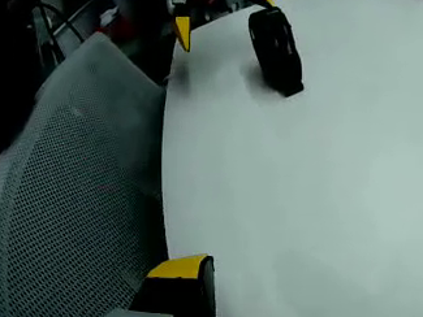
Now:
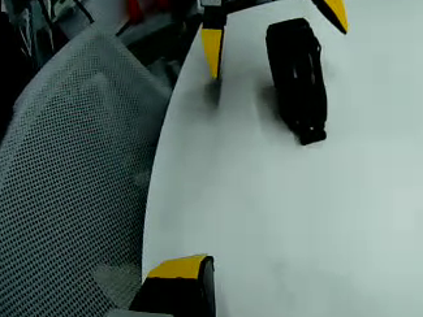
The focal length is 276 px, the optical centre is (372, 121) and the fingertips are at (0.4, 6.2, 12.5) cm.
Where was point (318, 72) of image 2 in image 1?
[292, 41]
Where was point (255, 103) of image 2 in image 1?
[243, 78]
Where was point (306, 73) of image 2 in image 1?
[284, 42]
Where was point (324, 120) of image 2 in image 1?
[301, 79]
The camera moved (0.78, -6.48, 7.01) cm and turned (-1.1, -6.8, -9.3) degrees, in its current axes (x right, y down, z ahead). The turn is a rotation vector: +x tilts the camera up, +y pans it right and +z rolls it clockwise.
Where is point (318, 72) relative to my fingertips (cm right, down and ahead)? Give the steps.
Same point in image 1: (292, 41)
Lens distortion: too large to triangulate
Depth ≈ 24.7 cm
Right of the camera = (x − centre x) × depth ÷ focal length = (318 − 372) × 24.7 ÷ 276 = -4.8 cm
Down from the camera = (y − centre y) × depth ÷ focal length = (72 − 121) × 24.7 ÷ 276 = -4.4 cm
From the fingertips = (right, down, depth) − fingertips = (-4.8, -4.4, 24.7) − (0.4, 6.2, 12.5) = (-5.2, -10.6, 12.2) cm
Between the fingers? no
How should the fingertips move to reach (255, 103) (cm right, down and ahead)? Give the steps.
Same point in image 1: (243, 78)
Lens distortion: too large to triangulate
Depth ≈ 28.5 cm
Right of the camera ≈ -12.8 cm
Down from the camera ≈ -2.0 cm
From the fingertips = (right, down, depth) − fingertips = (-12.8, -2.0, 28.5) − (0.4, 6.2, 12.5) = (-13.2, -8.2, 16.0) cm
Between the fingers? no
